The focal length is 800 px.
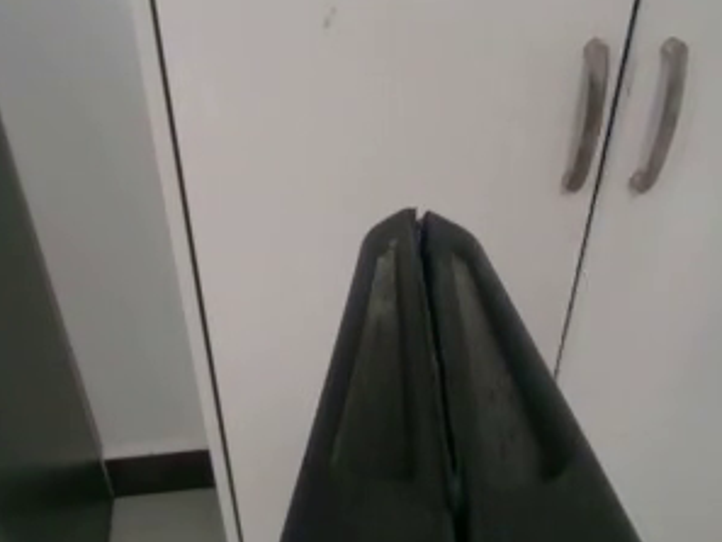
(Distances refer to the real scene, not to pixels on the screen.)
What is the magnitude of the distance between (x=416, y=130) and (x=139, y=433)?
1.995ft

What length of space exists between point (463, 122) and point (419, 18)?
0.204ft

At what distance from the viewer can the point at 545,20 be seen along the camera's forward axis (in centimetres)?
38.4

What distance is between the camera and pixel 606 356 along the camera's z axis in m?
0.550

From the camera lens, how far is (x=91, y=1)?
59.9 cm

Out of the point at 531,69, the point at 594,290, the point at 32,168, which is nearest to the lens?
the point at 531,69

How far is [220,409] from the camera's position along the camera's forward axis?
0.520m

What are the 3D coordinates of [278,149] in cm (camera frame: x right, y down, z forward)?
(-4.2, -6.2, 40.7)

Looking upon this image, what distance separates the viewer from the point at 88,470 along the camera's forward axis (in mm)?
832

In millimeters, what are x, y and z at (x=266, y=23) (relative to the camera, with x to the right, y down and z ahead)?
(-44, -115, 366)

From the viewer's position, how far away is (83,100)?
0.646 metres

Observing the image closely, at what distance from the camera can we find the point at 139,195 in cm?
70.7

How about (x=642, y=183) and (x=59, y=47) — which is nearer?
(x=642, y=183)

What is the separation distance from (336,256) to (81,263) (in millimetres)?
381

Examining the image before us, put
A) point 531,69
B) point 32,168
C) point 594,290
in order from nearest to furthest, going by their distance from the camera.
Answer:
point 531,69 < point 594,290 < point 32,168

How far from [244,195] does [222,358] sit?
0.390 ft

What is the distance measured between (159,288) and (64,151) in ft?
0.538

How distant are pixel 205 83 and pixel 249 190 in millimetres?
64

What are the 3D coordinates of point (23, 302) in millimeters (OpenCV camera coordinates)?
(-289, 27, 674)

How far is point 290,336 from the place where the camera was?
19.15 inches

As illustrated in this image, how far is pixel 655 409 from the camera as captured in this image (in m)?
0.599

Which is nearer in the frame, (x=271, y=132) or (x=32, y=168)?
(x=271, y=132)

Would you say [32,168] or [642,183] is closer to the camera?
[642,183]
